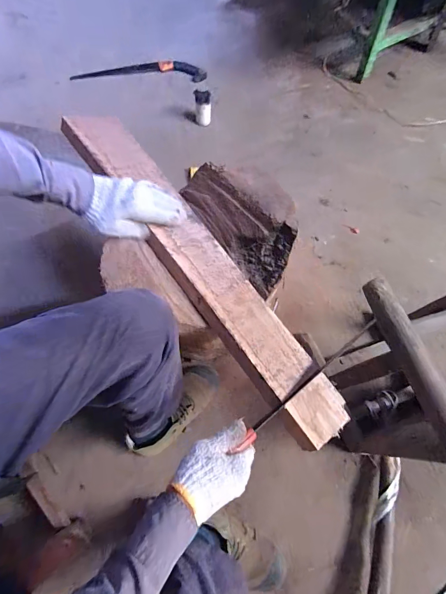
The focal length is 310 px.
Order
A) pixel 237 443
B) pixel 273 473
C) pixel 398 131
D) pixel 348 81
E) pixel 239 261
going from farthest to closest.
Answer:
pixel 348 81, pixel 398 131, pixel 273 473, pixel 239 261, pixel 237 443

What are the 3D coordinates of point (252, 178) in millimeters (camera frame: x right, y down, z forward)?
(53, -216, 563)

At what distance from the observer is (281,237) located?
560 mm

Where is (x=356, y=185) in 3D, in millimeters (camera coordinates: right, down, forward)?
(451, -376, 1050)

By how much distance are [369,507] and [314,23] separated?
1.724 m

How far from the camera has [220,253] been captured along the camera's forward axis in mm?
593

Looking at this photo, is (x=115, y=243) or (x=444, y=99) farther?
(x=444, y=99)

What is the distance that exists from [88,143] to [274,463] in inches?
32.20

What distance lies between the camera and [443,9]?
113.1 cm

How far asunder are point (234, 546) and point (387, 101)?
1544 mm

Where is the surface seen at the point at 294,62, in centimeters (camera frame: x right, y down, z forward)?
(30.2, -99.1, 130.4)

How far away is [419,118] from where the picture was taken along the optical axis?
48.22 inches

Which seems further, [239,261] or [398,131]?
[398,131]

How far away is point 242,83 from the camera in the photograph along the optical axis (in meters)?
1.320

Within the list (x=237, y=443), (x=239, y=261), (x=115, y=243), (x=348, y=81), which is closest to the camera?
(x=237, y=443)

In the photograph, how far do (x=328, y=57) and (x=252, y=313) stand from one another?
1.302m

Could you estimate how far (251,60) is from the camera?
1.323m

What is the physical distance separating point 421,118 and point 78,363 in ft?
4.912

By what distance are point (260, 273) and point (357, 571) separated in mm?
669

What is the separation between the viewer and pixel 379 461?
726mm

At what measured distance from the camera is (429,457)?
21.16 inches

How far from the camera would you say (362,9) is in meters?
1.168

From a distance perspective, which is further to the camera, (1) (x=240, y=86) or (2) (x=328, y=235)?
(1) (x=240, y=86)
